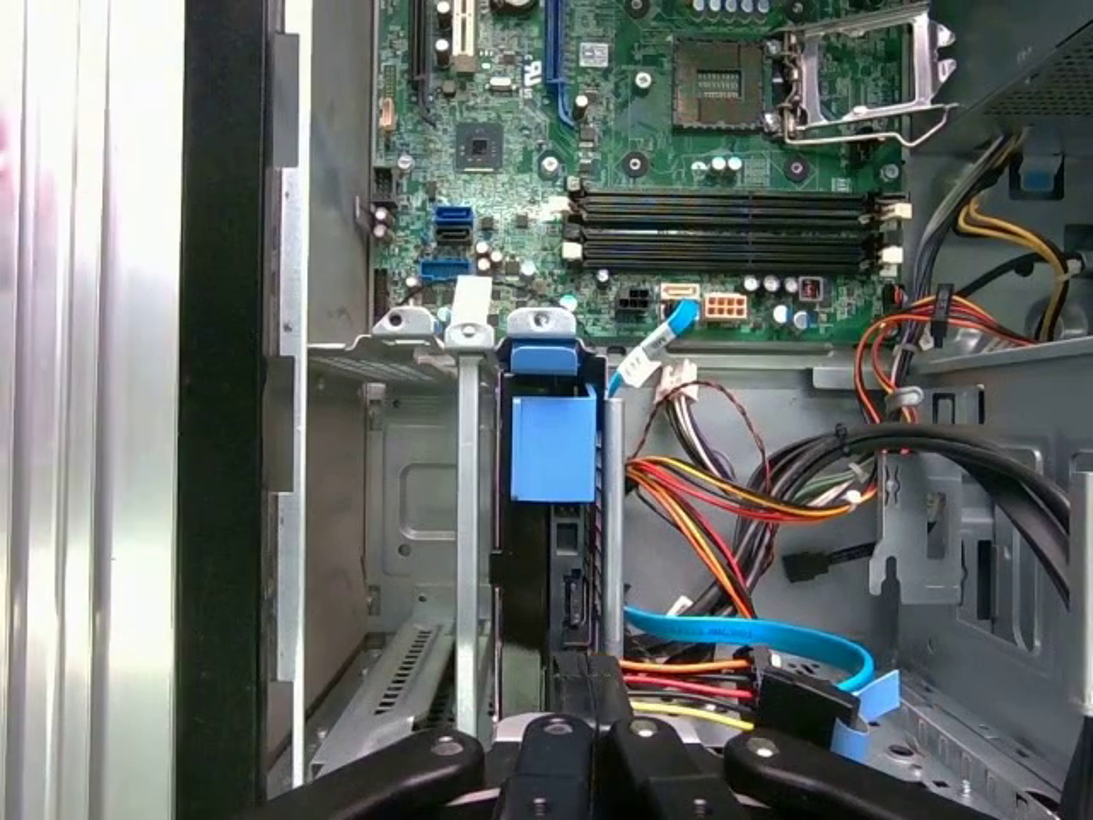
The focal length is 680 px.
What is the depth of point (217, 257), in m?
0.15
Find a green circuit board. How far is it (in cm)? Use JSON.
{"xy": [480, 137], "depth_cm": 31.0}
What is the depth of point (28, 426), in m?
0.15
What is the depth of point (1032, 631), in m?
0.24
